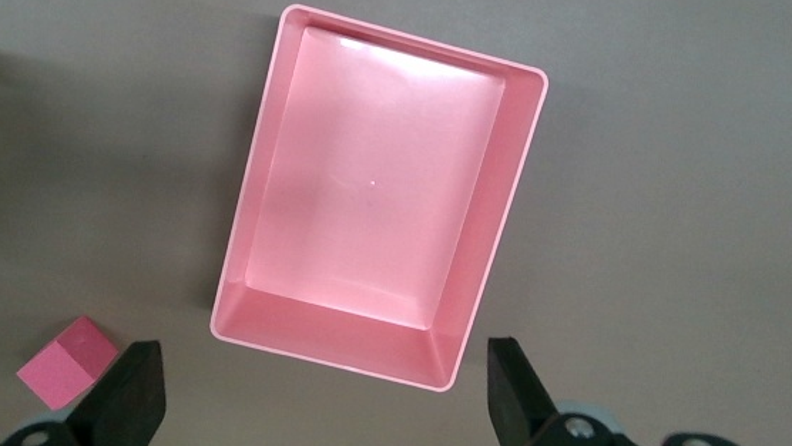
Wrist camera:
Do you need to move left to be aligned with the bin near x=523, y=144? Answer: no
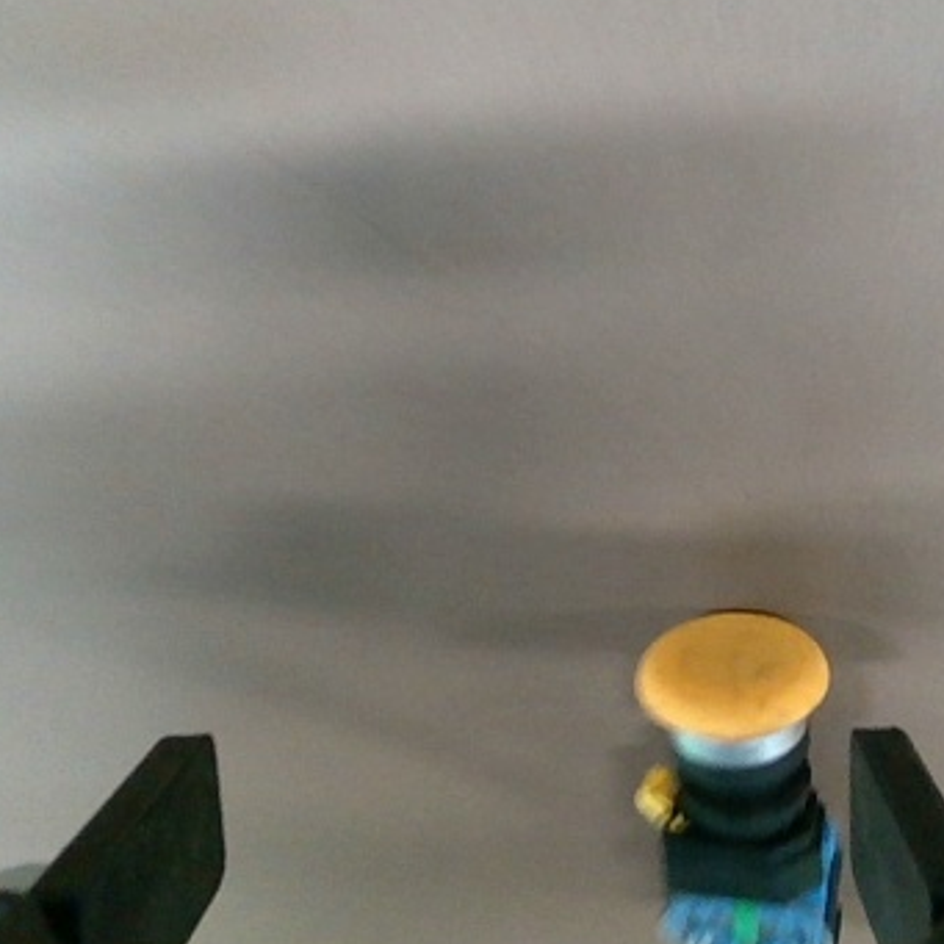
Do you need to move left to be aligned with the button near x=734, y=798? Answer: no
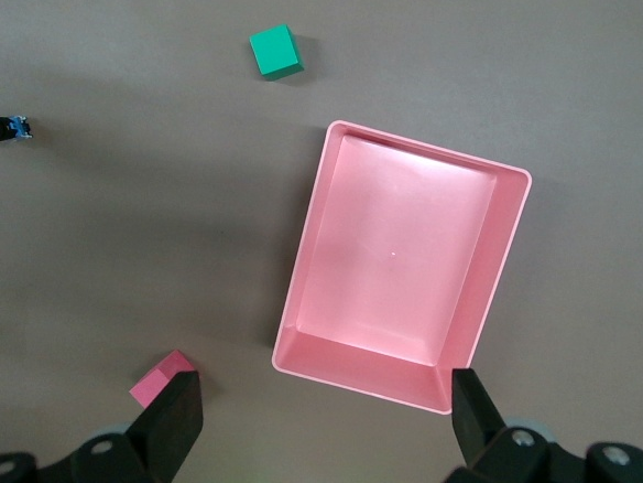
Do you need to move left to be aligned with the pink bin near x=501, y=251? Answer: no
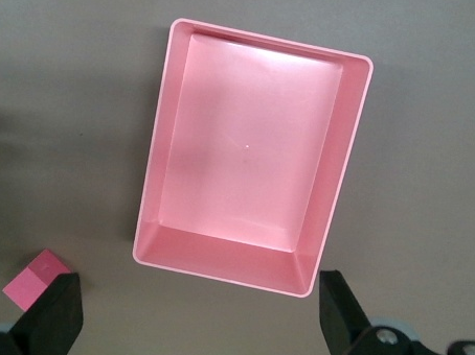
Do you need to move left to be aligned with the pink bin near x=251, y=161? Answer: no
